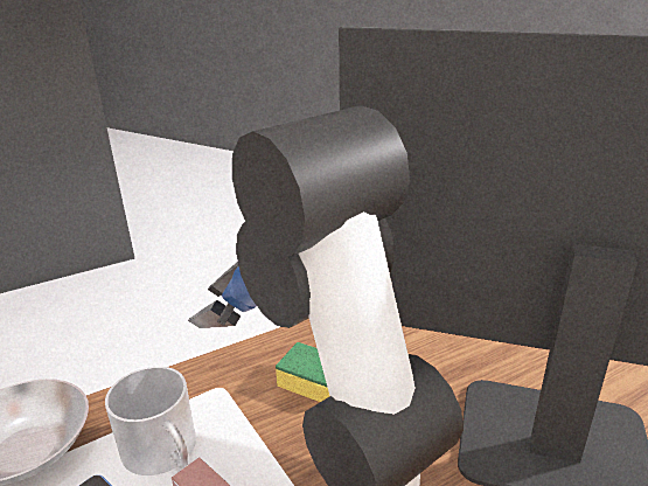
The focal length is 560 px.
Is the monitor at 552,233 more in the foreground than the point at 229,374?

Yes

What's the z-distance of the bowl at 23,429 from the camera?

72.0 cm

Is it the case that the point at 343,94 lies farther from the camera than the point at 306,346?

No

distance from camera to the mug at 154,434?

62.8 cm

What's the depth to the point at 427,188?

56.8 cm

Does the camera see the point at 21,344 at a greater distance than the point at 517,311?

Yes

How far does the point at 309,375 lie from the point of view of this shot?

74.3 cm

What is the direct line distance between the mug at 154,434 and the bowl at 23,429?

21.4 cm

